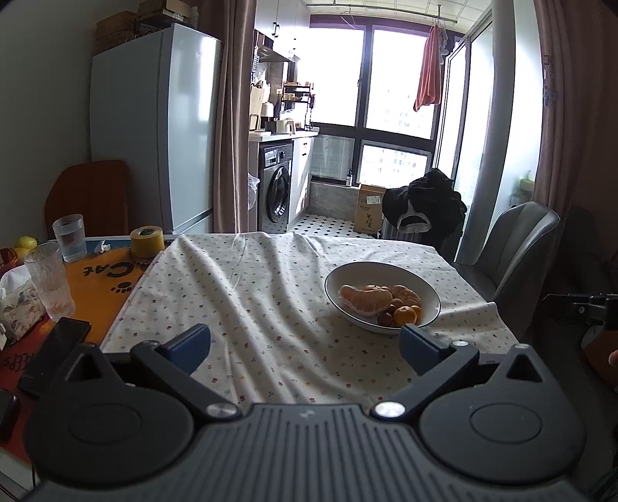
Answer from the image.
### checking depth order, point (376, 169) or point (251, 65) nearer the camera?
point (251, 65)

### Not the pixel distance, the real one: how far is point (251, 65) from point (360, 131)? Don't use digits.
one hundred eighty-two centimetres

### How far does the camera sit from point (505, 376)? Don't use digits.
six centimetres

